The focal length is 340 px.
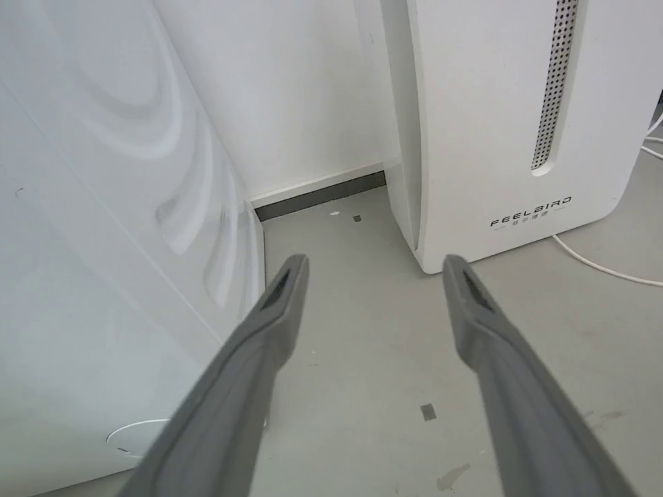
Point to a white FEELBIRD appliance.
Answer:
(516, 139)

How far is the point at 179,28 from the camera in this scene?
24.22 inches

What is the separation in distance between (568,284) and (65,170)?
0.651 meters

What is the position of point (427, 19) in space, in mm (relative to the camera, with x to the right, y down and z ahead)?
(93, -222, 315)

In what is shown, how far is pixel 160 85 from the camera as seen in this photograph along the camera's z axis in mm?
488

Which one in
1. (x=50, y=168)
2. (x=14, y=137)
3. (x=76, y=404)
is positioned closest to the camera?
(x=14, y=137)

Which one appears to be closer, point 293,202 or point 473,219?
point 473,219

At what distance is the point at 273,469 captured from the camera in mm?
459

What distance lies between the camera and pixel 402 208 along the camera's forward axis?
587 millimetres

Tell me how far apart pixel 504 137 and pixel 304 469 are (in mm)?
504

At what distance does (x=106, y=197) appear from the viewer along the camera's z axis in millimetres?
291

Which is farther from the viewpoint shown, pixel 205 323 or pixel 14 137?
pixel 205 323

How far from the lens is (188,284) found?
0.381 m

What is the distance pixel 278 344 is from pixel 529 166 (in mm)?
487

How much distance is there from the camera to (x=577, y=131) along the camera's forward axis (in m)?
0.423

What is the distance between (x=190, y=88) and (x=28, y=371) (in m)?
0.502

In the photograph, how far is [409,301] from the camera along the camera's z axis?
23.14 inches

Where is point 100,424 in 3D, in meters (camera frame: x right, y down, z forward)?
(-0.248, 0.190, 0.386)
